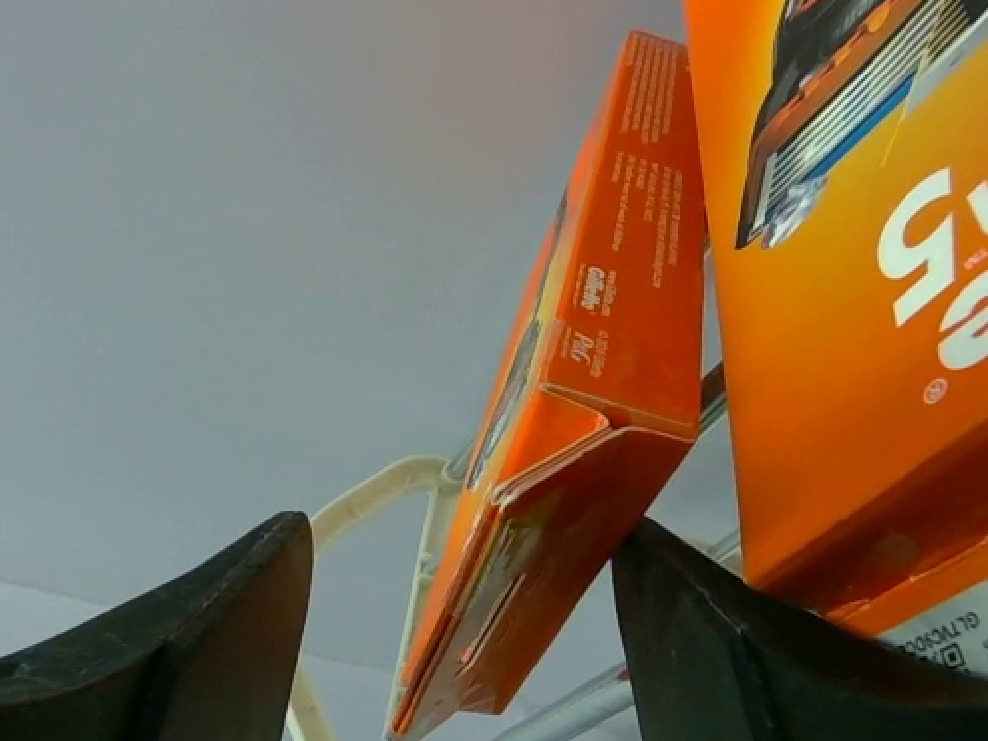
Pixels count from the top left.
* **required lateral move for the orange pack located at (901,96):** right
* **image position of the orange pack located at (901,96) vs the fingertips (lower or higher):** higher
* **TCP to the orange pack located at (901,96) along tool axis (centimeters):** 1
